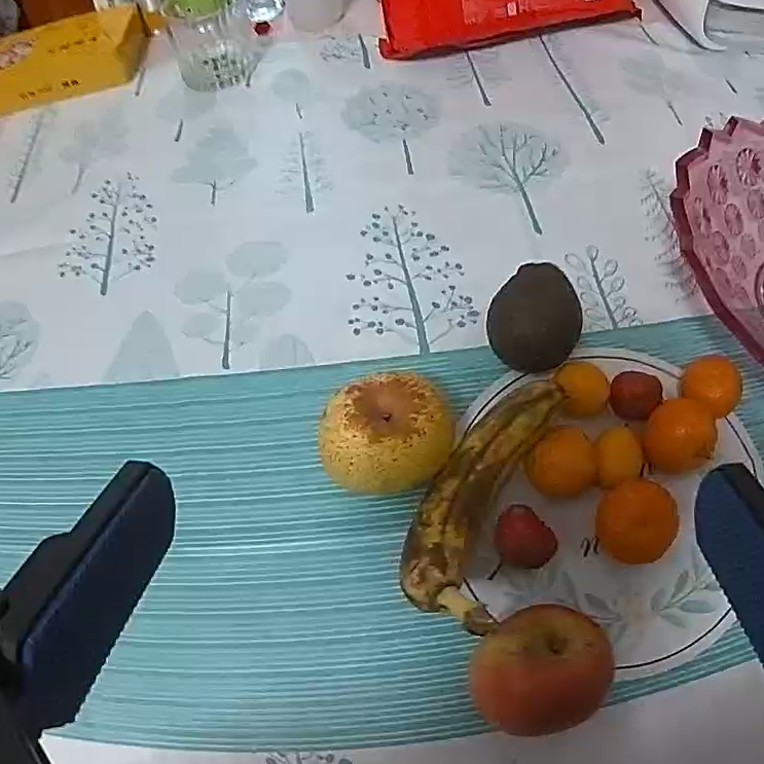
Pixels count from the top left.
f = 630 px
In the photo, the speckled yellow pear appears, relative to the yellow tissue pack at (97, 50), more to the right.
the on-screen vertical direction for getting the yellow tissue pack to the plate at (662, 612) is down
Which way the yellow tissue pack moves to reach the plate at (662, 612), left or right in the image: right.
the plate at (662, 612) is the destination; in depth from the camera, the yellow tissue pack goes closer
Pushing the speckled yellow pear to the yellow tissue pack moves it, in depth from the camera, farther
